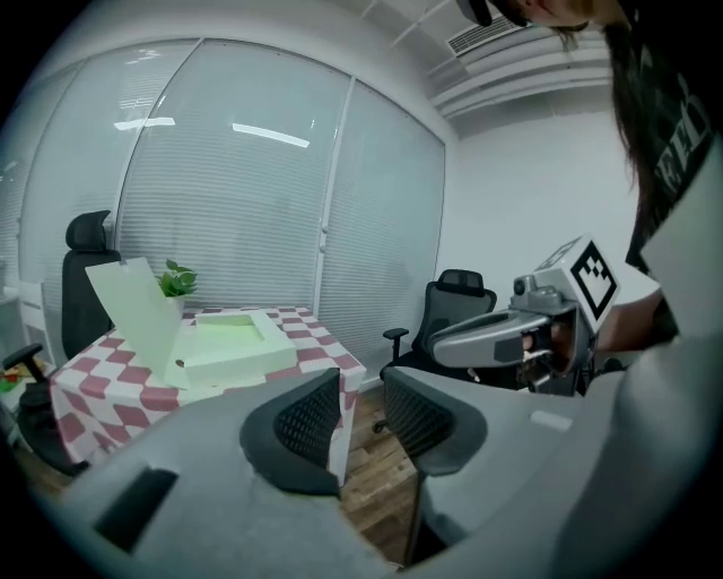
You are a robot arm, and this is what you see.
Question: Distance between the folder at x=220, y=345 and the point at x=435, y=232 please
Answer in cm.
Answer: 164.1 centimeters

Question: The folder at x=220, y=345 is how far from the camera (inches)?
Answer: 14.9 inches

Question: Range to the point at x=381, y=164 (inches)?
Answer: 40.6 inches

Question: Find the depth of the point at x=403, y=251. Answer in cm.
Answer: 127.5 centimeters

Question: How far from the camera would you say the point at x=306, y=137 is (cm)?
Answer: 74.5 centimeters

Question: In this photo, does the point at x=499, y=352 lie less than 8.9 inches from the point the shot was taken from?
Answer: yes

